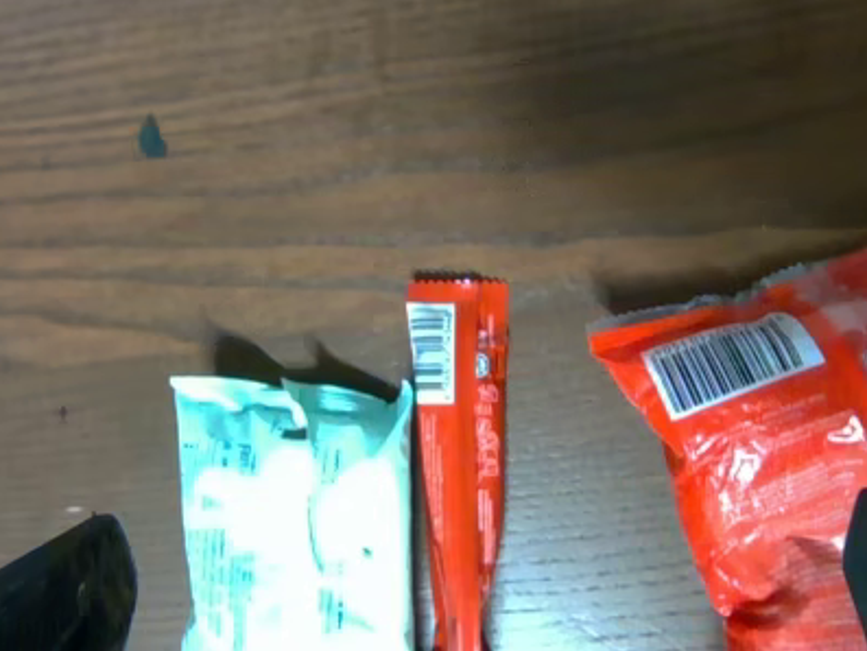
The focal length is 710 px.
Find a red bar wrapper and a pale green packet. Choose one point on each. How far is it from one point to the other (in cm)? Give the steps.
Red bar wrapper: pixel (457, 309), depth ≈ 23.0 cm
Pale green packet: pixel (295, 448), depth ≈ 21.9 cm
Gap across the image ≈ 6.6 cm
Depth gap = 23.0 - 21.9 = 1.1 cm
Straight-line distance = √(gap across the image² + depth gap²) = √(6.6² + 1.1²) = 6.7 cm
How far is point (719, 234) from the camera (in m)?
0.23
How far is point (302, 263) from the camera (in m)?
0.25
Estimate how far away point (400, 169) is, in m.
0.24
